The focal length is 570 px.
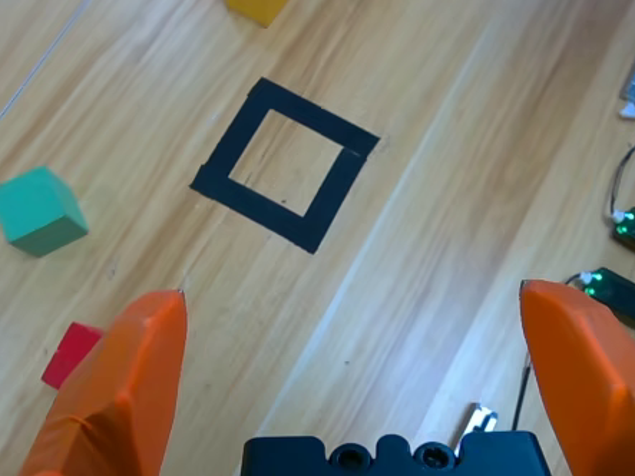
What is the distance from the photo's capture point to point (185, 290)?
39.0 cm

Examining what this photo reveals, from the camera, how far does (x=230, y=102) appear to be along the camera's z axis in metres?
0.43

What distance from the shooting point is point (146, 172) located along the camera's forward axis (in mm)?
414

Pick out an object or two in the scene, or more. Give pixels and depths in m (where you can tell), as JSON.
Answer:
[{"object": "teal-green cube", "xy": [39, 210], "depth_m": 0.363}, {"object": "red cube", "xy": [72, 353]}]

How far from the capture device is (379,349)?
379 mm

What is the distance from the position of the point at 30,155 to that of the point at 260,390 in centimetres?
24.2

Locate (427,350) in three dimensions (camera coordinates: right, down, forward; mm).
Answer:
(75, 77, 379)

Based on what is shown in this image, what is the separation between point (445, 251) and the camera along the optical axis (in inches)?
15.68

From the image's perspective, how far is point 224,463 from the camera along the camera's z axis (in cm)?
35.7

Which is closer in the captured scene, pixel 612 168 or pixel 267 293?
pixel 267 293

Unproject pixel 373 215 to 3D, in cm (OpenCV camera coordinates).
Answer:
(4.0, -1.5, 40.5)

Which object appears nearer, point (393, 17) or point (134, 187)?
point (134, 187)

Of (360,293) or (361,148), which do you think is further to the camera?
(361,148)

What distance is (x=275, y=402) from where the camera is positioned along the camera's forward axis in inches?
14.51

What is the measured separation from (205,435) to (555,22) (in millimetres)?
407

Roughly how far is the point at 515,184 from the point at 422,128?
0.08 meters

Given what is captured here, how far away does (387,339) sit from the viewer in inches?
14.98

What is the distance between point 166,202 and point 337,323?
0.490 ft
